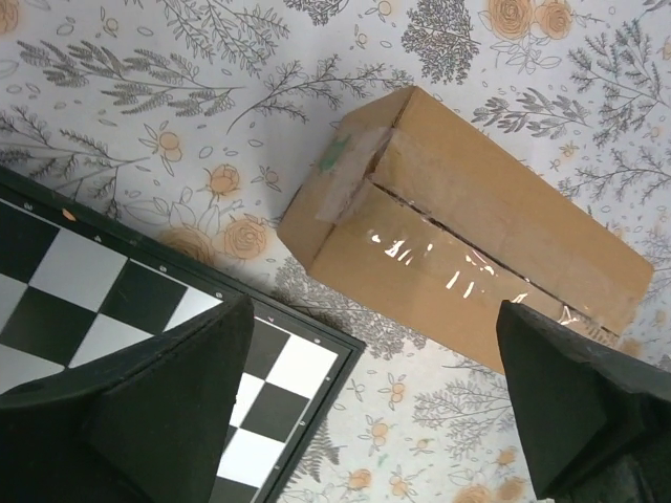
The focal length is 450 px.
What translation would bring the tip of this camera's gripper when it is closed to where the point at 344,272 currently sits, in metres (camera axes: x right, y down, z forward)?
(-0.009, -0.011, 0.046)

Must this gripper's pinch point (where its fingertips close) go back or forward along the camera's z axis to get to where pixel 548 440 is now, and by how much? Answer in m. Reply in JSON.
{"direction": "back", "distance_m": 0.048}

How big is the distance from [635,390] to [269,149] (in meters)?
0.260

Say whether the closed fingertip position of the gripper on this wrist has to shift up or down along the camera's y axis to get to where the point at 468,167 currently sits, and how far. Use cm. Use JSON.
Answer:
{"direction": "up", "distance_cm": 5.9}

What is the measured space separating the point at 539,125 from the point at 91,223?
12.44 inches

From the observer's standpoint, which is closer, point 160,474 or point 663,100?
point 160,474

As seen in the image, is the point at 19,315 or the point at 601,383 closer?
the point at 601,383

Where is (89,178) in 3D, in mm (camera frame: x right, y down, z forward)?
(-142, -42, 276)

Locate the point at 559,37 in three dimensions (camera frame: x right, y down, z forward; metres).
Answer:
(0.173, -0.166, 0.332)

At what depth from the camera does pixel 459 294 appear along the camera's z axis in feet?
0.677

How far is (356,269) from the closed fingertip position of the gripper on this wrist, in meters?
0.048

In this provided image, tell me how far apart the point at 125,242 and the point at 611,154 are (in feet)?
1.230

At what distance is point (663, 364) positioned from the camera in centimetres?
42.1

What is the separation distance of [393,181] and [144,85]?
17.4 cm

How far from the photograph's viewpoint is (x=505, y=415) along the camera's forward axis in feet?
1.255

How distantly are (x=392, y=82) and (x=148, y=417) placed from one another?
275 millimetres

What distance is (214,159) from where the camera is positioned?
0.290 m

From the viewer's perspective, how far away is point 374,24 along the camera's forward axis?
29.9 centimetres

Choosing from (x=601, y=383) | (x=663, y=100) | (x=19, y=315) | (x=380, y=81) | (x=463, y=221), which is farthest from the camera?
(x=663, y=100)

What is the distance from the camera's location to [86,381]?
0.273 feet

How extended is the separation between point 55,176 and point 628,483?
0.301 metres

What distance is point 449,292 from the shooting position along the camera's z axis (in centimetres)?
20.5

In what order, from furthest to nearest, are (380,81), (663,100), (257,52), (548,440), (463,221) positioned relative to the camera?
(663,100) → (380,81) → (257,52) → (463,221) → (548,440)

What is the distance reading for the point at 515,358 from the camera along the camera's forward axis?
126 mm

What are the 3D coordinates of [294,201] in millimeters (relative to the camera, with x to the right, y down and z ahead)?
(-26, -32, 296)

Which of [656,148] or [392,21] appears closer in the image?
[392,21]

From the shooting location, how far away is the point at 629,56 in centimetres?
35.0
